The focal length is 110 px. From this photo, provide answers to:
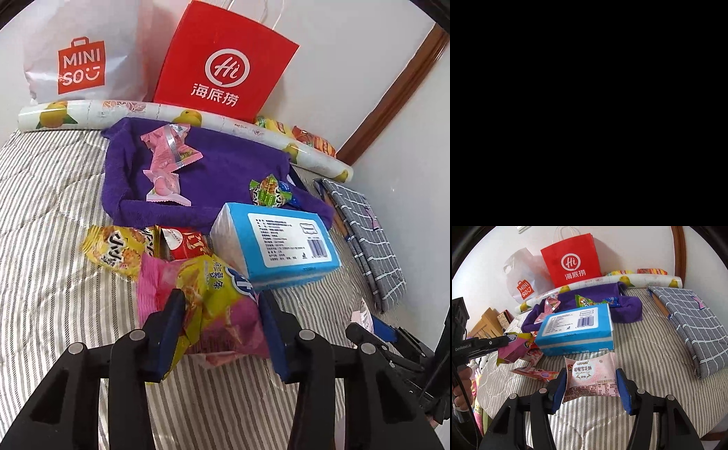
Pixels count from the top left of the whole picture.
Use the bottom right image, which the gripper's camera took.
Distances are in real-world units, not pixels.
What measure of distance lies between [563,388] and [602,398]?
87 mm

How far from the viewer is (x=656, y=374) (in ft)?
0.50

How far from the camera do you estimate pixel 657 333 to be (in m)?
0.21

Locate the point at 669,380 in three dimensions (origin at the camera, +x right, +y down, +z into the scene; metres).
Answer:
(0.133, 0.064, 0.139)

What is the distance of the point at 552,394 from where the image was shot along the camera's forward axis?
0.231ft

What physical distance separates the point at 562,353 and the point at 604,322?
0.368 feet

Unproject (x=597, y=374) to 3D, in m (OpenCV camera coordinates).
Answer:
(0.005, 0.031, 0.105)

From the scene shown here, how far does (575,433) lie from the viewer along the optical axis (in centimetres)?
11.9

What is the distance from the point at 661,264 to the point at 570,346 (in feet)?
2.12

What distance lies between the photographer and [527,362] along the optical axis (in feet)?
0.78

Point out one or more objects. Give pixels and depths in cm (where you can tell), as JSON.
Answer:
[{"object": "pale pink snowflake-crisp packet", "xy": [591, 377], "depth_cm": 10.4}, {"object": "folded grey checked cloth", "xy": [693, 322]}]

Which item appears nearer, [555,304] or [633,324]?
[633,324]

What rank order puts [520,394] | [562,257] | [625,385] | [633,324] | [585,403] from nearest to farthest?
[625,385], [585,403], [520,394], [633,324], [562,257]

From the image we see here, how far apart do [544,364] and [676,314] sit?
32.6 centimetres

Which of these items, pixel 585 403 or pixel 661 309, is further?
pixel 661 309

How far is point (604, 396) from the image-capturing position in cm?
15.3

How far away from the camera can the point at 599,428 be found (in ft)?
0.40

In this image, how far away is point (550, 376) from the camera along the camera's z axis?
0.18m
